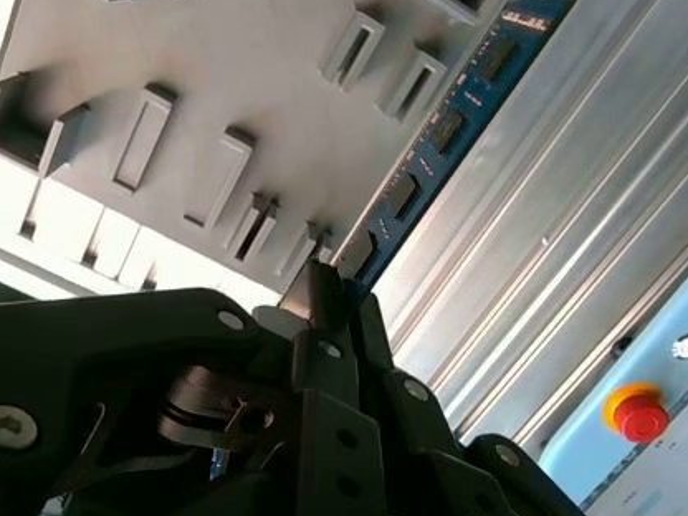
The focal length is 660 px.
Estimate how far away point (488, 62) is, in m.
0.153
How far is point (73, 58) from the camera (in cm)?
34.0
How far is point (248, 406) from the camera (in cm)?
11.4
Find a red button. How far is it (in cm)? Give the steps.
Pixel: (640, 419)
Endpoints: (619, 430), (663, 407)
Span in the image = √((663 - 619)² + (430 - 407)²) = 50 px
True span ≈ 2.8 cm
Distance from the camera = focal length · true span / span in the image = 660 · 2.8 / 50 = 37.0 cm
